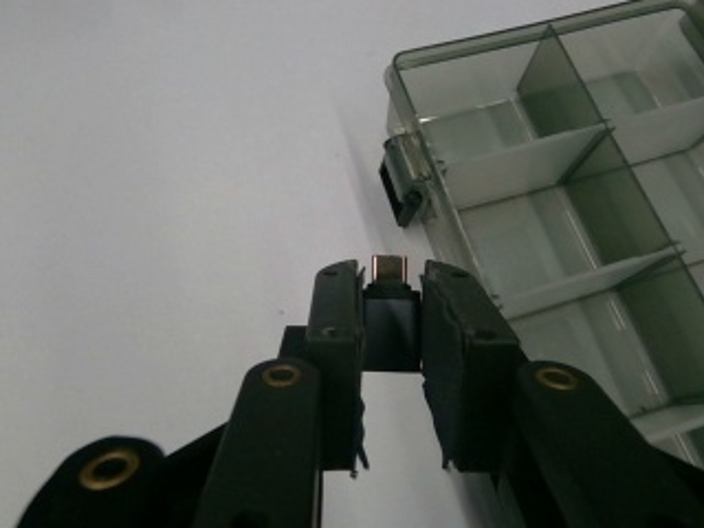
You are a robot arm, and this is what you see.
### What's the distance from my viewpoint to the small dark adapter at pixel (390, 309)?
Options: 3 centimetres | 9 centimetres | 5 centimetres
9 centimetres

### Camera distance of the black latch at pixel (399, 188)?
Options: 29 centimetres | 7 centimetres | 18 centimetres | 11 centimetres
18 centimetres

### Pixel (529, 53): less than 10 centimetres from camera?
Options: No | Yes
No

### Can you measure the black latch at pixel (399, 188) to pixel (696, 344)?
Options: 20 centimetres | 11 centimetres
11 centimetres

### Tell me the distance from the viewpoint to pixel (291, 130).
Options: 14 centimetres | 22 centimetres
22 centimetres

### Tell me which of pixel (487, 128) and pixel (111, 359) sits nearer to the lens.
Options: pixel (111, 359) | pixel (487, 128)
pixel (111, 359)

